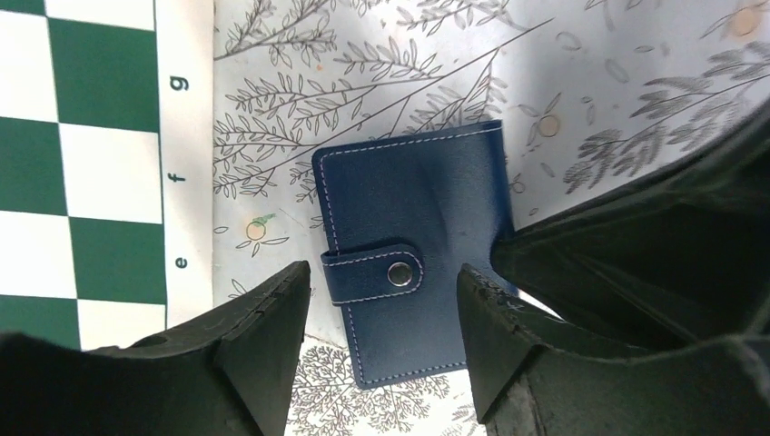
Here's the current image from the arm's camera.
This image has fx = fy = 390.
Query: The chessboard located at <105, 203> should sit in the middle of the final image. Adding canvas is not allowed, only trimming: which side, right or left?
Result: right
Query: For someone behind the camera facing the same way, is the chessboard located at <105, 203> on their left-hand side?
Result: yes
